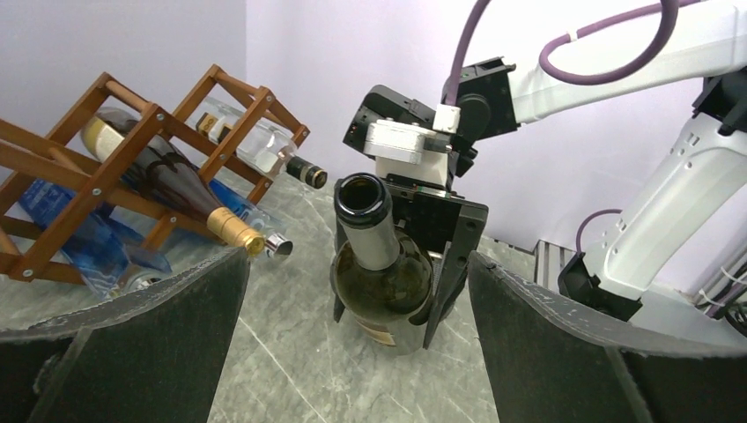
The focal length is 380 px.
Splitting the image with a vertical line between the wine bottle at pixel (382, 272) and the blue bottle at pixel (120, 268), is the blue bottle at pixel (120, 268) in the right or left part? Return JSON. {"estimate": "left"}
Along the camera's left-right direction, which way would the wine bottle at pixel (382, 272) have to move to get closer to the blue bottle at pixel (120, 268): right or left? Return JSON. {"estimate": "left"}
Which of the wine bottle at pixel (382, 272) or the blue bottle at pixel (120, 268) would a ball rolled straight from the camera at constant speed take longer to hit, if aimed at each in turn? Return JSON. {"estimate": "the blue bottle"}
